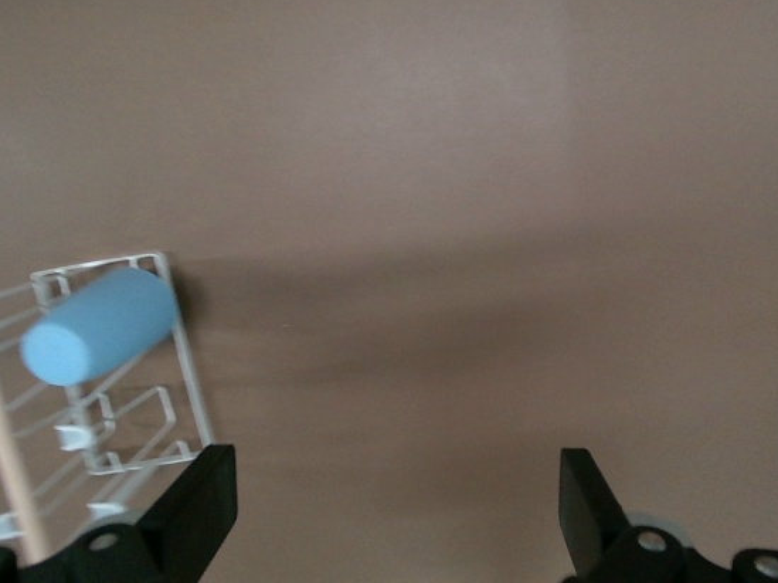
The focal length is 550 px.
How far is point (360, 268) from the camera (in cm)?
56.7
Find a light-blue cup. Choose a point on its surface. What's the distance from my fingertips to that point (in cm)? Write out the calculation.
Where the fingertips would meet: pixel (400, 456), depth ≈ 16.4 cm
Light-blue cup: pixel (123, 314), depth ≈ 48.0 cm
Forward = object depth - fingertip depth = 48.0 - 16.4 = 31.6 cm
Right of the fingertips ≈ -26.3 cm
Down from the fingertips ≈ -0.5 cm
Total distance = sqrt(forward^2 + right^2 + down^2) = sqrt(31.6^2 + (-26.3)^2 + (-0.5)^2) = 41.1 cm
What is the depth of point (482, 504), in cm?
61.6
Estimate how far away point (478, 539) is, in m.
0.625
